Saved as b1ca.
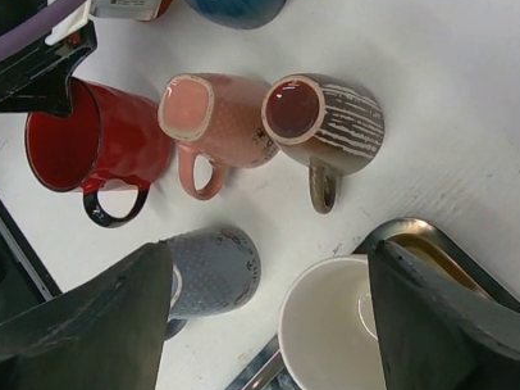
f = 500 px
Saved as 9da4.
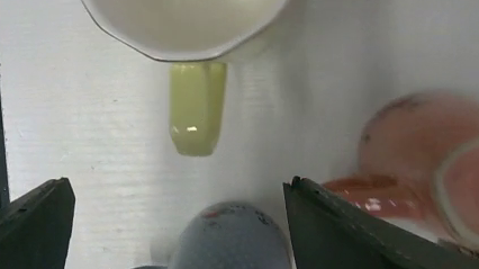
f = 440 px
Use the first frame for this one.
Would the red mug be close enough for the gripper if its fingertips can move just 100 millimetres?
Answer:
No
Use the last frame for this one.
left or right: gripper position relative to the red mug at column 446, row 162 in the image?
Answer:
left
